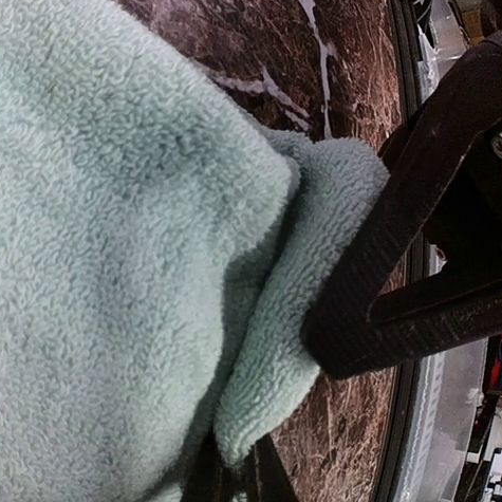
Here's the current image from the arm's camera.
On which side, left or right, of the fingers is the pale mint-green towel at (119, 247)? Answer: Pretty sure it's left.
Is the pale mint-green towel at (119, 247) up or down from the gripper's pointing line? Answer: The gripper should go up.
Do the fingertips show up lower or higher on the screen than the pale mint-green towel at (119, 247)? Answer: The fingertips are lower in the 2D image.
